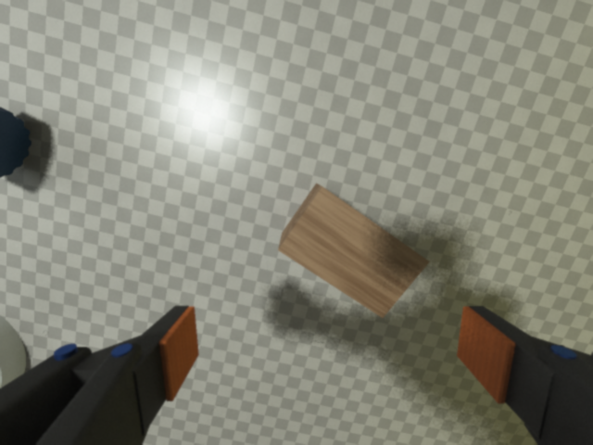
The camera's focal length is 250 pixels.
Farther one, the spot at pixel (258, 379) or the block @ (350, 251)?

The spot at pixel (258, 379)

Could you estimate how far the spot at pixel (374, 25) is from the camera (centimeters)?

15.4 centimeters

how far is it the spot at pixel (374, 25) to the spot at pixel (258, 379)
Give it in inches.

10.5 inches

